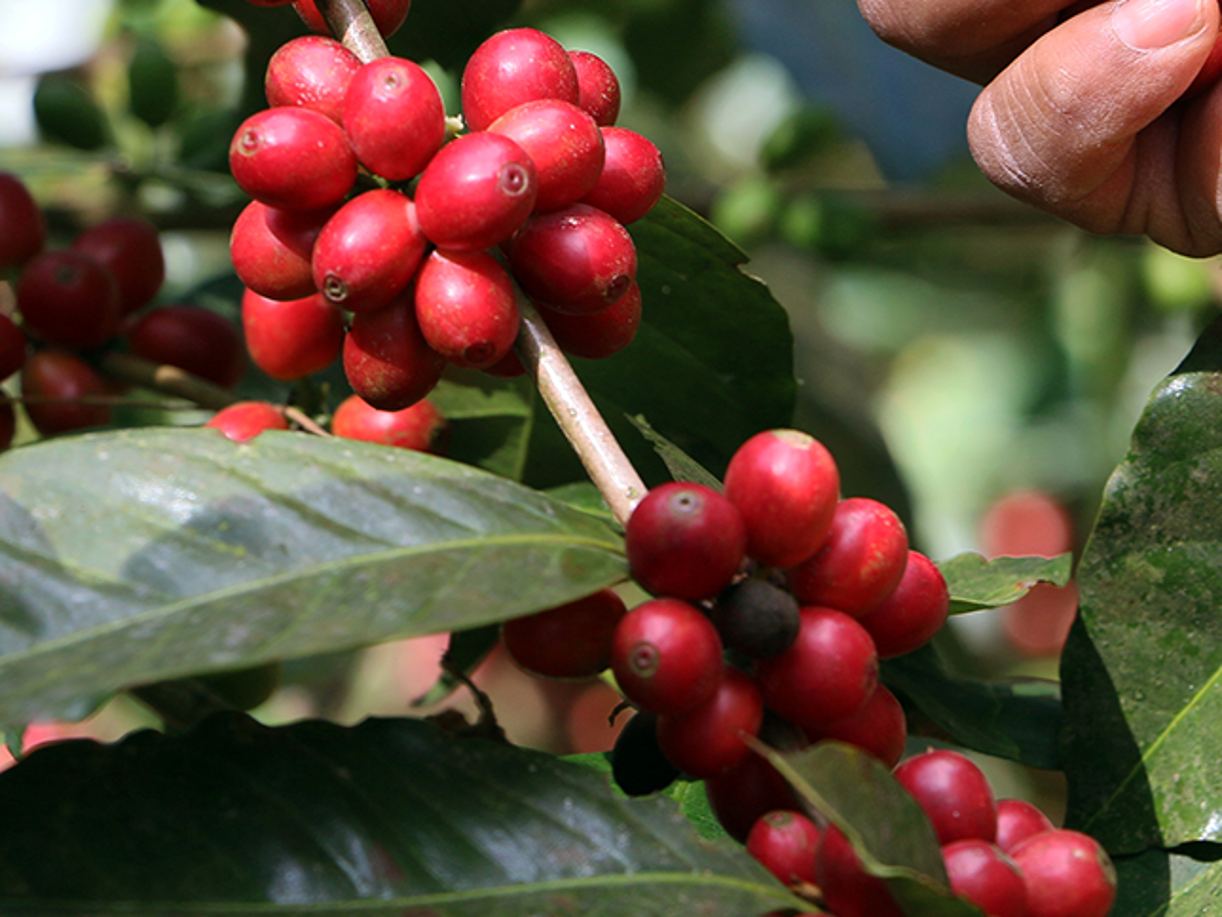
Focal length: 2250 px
Input: From this photo, how wide is the dark ripe coffee cherry near 782,494, in mm? A rough figure will do. Just the number.
Output: 14
Input: Camera distance of the dark ripe coffee cherry near 782,494, in mm? A rough figure will do. Just the number.
Output: 231
Input: Let me know the depth of the red coffee cherry near 854,559. Report lengths in mm. A rough figure will do. Just the number.
Output: 235
